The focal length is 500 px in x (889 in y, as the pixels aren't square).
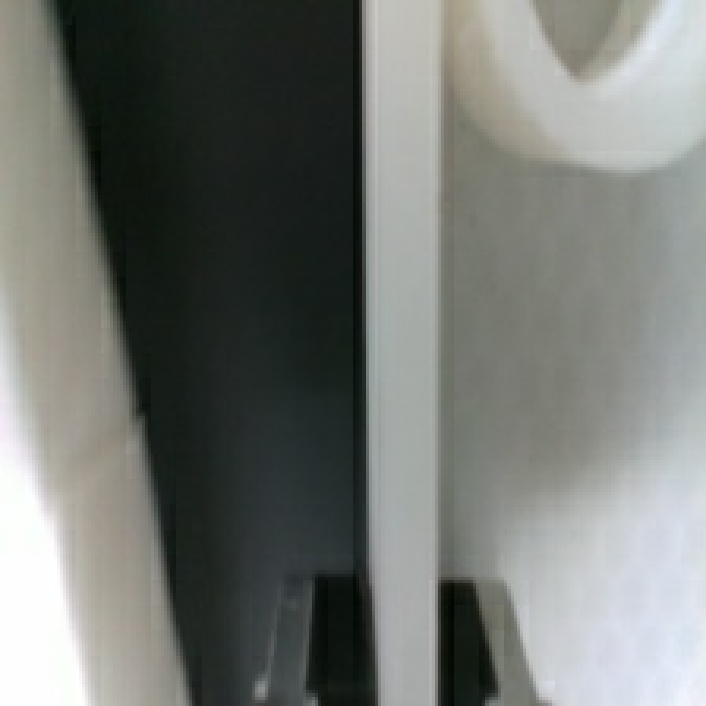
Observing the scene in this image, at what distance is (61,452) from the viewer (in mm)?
96

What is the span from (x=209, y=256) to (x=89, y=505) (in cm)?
3.8

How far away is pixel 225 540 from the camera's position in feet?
0.391

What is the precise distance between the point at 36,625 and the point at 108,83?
63 mm

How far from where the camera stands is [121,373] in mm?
115

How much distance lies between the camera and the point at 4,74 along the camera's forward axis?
0.094m

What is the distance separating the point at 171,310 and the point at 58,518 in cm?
3.3

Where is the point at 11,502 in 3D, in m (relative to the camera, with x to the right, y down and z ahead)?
(-0.063, 0.016, 0.090)

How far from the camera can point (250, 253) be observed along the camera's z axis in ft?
0.357

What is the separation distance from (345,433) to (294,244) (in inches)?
1.03

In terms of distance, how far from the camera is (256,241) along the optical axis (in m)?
0.108

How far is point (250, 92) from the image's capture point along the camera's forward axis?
104 mm

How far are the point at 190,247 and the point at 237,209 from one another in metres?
0.012

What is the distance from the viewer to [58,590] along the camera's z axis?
9.3cm

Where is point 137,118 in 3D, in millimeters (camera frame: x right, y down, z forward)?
(-48, -28, 108)

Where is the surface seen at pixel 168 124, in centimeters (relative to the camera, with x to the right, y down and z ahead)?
(-4.1, -2.7, 10.7)

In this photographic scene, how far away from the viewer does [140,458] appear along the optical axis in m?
0.118

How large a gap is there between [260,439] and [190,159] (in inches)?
1.50
